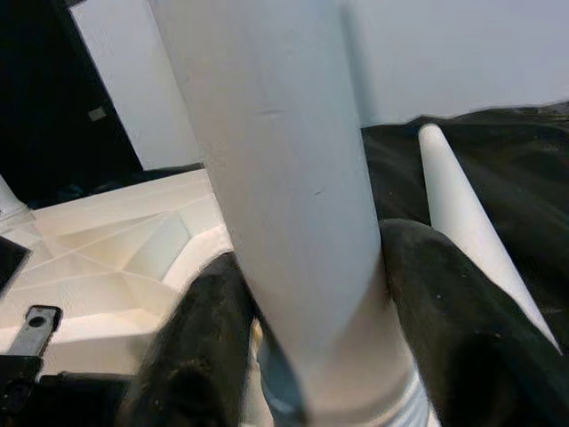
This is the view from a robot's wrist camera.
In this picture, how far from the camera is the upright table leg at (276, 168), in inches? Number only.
2.6

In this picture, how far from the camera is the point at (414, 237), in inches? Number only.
3.1

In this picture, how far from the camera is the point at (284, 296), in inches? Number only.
3.0

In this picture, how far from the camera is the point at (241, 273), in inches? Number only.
3.2

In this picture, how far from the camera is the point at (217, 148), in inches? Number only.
2.7

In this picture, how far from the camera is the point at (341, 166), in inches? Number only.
2.7

